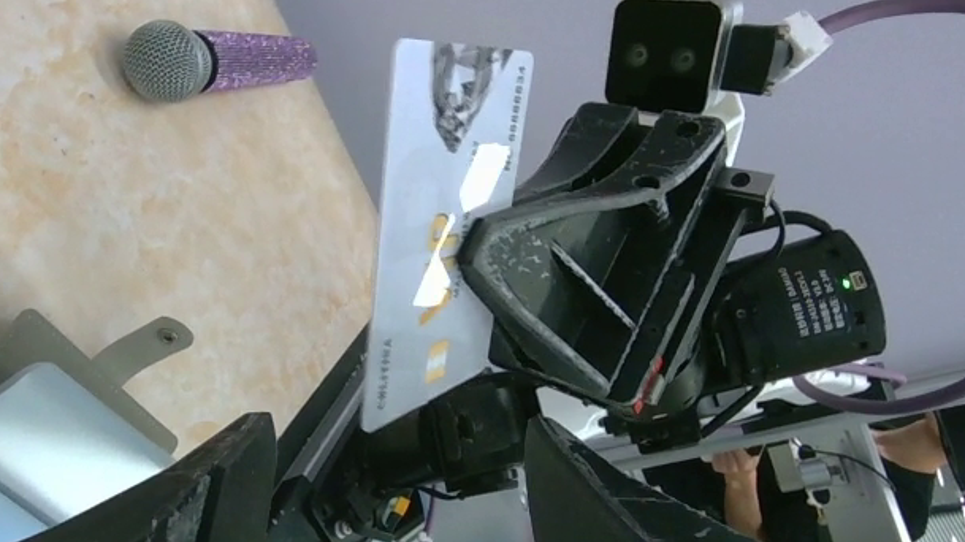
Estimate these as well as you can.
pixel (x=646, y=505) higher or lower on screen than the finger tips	lower
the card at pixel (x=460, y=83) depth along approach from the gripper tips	5.5 centimeters
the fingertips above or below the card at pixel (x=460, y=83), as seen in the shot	below
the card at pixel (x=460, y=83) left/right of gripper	right
